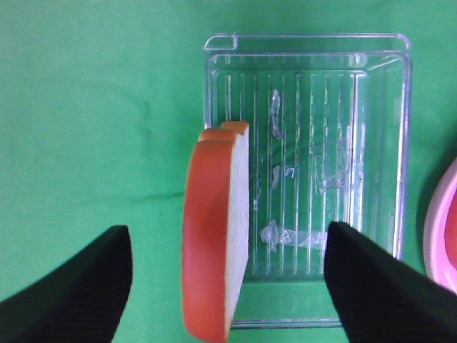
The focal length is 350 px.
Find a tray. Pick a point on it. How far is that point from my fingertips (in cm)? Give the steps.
Where the fingertips would meet: pixel (226, 248), depth ≈ 12.1 cm
Tray: pixel (321, 106), depth ≈ 27.7 cm
Forward = object depth - fingertip depth = 27.7 - 12.1 = 15.6 cm
Right of the fingertips ≈ 7.4 cm
Down from the fingertips ≈ -7.0 cm
Distance = sqrt(forward^2 + right^2 + down^2) = sqrt(15.6^2 + 7.4^2 + (-7.0)^2) = 18.6 cm
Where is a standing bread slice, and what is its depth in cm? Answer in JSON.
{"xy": [206, 236], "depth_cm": 14.5}
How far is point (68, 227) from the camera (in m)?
0.28
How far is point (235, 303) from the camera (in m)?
0.19
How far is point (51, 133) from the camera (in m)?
0.27
